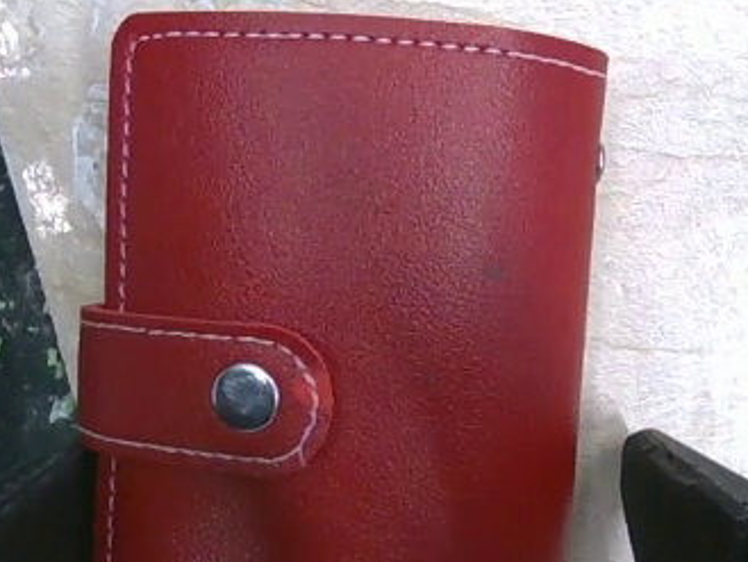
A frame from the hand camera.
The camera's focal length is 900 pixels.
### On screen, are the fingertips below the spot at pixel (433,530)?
no

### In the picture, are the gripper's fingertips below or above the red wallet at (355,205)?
below

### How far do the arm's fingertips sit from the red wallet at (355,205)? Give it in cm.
5 cm

